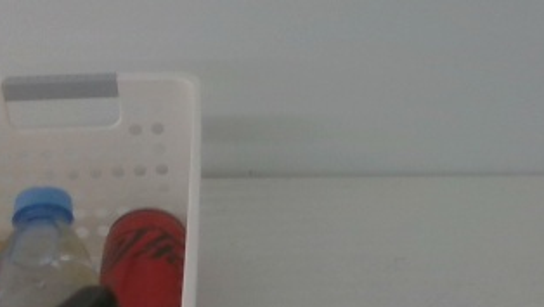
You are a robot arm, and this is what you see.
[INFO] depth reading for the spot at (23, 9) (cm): 61.8
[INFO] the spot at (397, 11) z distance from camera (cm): 61.2
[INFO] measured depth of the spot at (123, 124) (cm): 54.8
